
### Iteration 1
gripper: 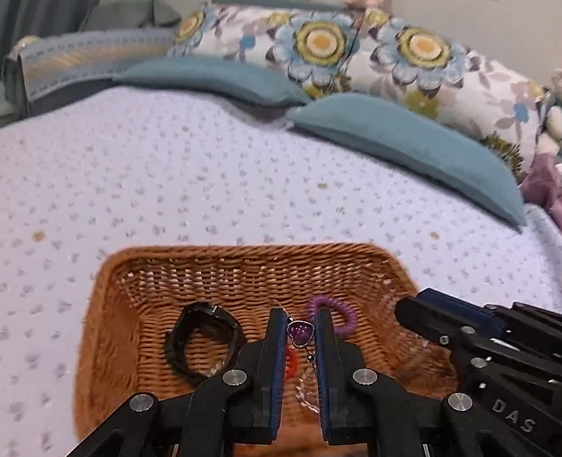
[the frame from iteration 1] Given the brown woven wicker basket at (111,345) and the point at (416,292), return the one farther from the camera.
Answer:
point at (416,292)

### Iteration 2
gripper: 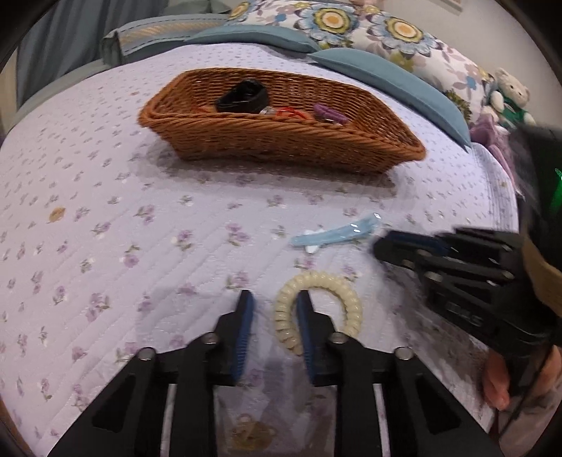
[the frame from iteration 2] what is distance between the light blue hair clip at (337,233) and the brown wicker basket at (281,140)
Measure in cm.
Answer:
9.0
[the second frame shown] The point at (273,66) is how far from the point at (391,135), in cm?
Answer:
50.6
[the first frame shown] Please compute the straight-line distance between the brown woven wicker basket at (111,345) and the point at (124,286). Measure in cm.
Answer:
6.2
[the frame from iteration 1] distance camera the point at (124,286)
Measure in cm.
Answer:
24.5
